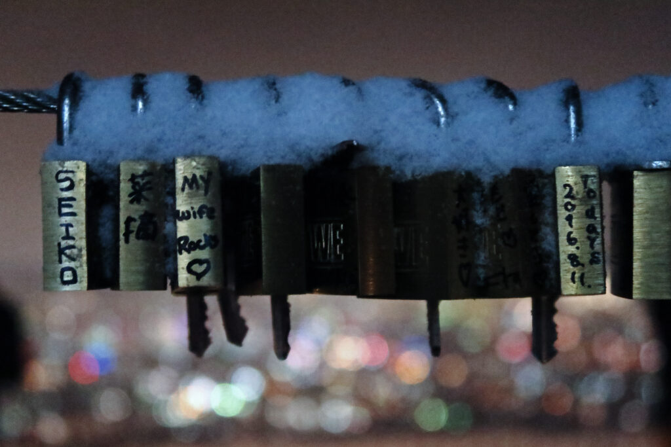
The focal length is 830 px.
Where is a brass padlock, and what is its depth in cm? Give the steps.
Position in the image: (198, 225)
Opposite edges: (196, 157), (199, 289)
Size in the image = sqrt((199 - 196)^2 + (289 - 157)^2) = 132 px
Real size ≈ 3.4 cm
Distance = focal length * real size / size in the image = 830 * 3.4 / 132 = 21.4 cm
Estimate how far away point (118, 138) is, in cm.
22.0
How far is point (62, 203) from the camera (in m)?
0.213
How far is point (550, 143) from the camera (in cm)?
22.6
